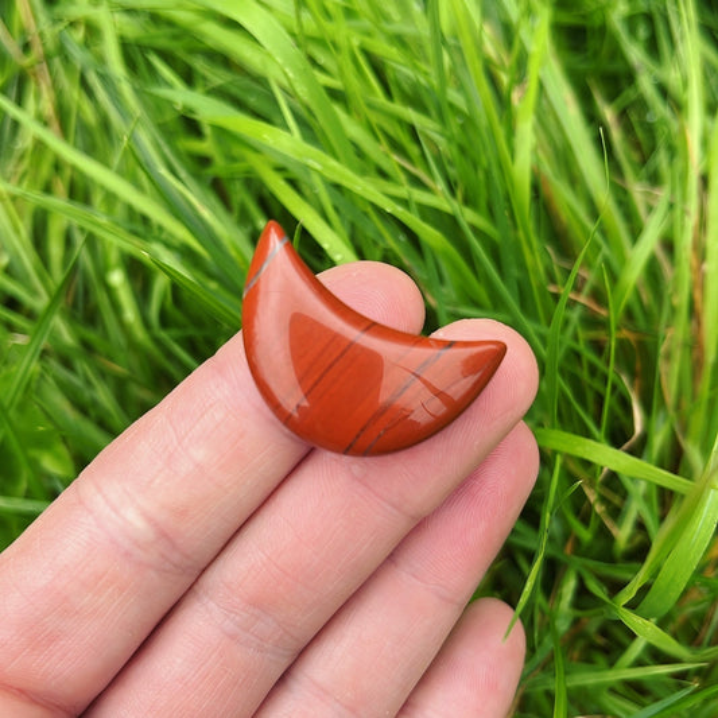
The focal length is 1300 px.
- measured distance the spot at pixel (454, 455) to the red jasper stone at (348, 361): 2.0 centimeters.
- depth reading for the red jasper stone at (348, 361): 17.5 centimeters.
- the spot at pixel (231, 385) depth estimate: 18.3 centimeters.
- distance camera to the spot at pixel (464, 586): 18.7 centimeters.
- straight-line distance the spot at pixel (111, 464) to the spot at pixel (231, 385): 2.1 centimeters.
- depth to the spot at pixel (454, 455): 18.0 centimeters.
